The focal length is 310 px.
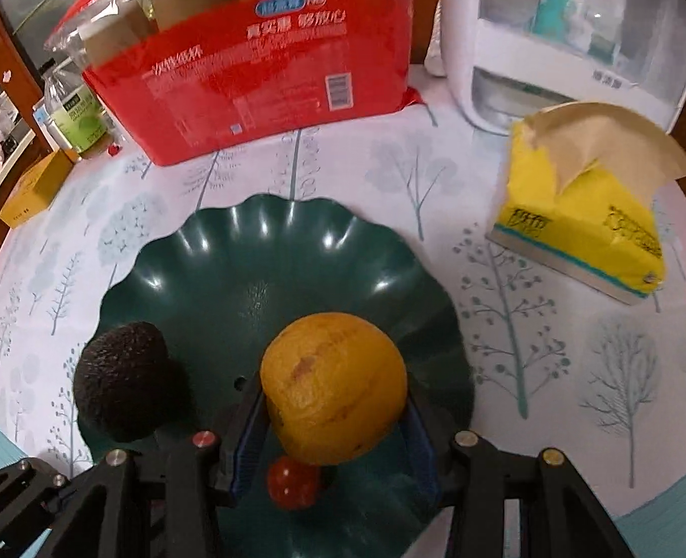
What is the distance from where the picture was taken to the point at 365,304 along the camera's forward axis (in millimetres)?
168

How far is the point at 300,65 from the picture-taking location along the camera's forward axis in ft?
0.67

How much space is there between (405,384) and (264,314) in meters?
0.10

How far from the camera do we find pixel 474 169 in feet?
0.74

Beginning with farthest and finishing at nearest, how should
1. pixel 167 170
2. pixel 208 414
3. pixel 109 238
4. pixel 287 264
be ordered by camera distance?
pixel 167 170 > pixel 109 238 > pixel 287 264 > pixel 208 414

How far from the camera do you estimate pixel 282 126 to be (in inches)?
10.33

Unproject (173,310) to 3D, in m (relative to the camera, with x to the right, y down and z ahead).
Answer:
(-0.113, 0.020, 0.182)

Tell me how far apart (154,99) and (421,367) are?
282mm

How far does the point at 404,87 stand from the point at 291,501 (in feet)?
1.08

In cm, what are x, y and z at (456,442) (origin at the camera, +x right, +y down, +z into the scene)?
(3.2, 4.4, 7.2)

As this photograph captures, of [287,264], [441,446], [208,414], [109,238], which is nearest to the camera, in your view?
[441,446]

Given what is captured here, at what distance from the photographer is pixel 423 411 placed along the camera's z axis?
0.09 metres

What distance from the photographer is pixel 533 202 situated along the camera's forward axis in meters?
0.15

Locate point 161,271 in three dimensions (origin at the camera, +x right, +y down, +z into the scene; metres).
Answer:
(-0.125, -0.007, 0.187)

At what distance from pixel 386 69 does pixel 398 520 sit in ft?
1.03

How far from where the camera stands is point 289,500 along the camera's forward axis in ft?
0.36

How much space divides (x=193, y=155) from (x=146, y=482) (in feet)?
0.97

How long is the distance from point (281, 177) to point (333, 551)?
0.845ft

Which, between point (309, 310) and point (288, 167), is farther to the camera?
point (288, 167)

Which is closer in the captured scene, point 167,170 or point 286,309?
point 286,309

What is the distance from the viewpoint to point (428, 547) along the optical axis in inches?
4.32

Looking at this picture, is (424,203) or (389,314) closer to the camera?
(389,314)

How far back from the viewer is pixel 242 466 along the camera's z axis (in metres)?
0.07
